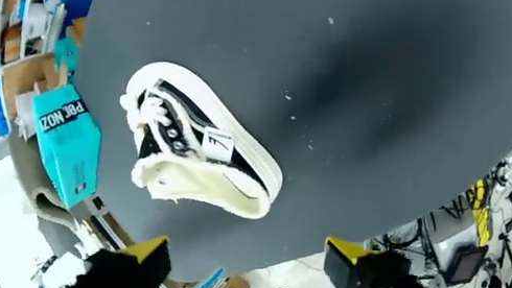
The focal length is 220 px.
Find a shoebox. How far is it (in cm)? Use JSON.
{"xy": [68, 134], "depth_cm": 40.8}
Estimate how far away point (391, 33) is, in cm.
14.7
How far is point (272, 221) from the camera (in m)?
0.319
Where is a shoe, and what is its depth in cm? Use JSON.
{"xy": [195, 152], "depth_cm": 21.9}
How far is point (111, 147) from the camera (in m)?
0.477
